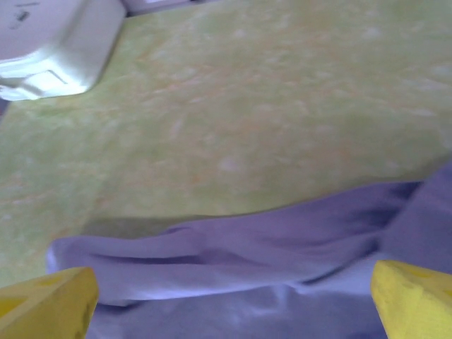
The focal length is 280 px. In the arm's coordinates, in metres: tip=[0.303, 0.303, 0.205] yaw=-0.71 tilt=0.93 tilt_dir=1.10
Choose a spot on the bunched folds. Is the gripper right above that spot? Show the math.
Bunched folds: pixel (247, 247)
Spot straight below the gripper: (296, 294)
Gap right in the picture ≈ -0.041 m
Gap up in the picture ≈ 0.044 m
Picture right, in the arm's axes = (cos(yaw), sin(yaw)) = (cos(-0.71), sin(-0.71)) = (0.758, -0.652)
Picture up, in the arm's axes = (-sin(yaw), cos(yaw)) = (0.652, 0.758)
Move = gap right × picture right + gap up × picture up = -0.041 × (0.758, -0.652) + 0.044 × (0.652, 0.758) = (-0.002, 0.060) m
Target = tip + move = (0.303, 0.303) + (-0.002, 0.060) = (0.301, 0.363) m
Length of the move = √((-0.002)² + 0.060²) = 0.060 m
Lined up (within 0.02 m)? 0.060 ≥ 0.02, so no
